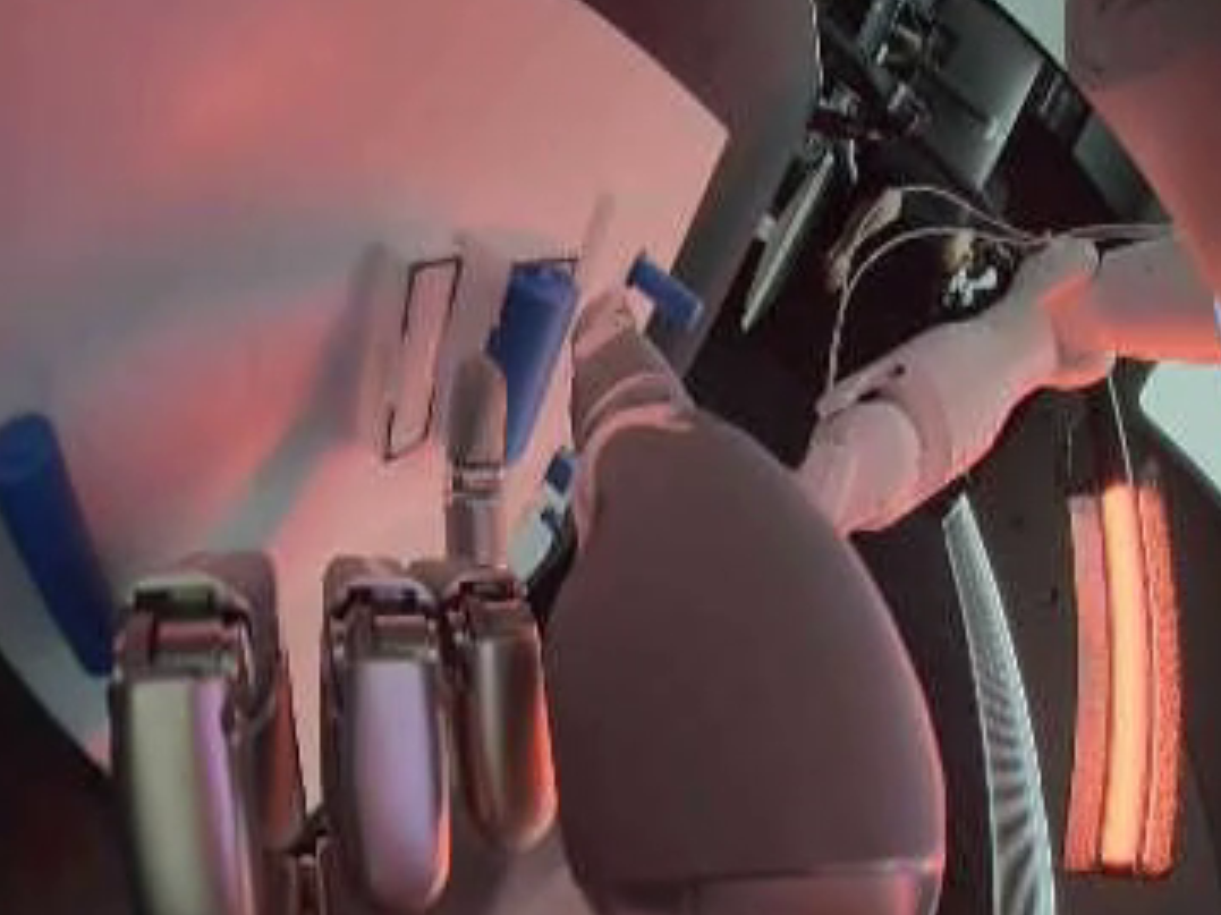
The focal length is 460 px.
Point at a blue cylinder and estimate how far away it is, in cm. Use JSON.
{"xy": [542, 301], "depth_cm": 13.1}
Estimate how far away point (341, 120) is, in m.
0.077
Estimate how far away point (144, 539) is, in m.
0.083
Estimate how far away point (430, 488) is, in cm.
19.2
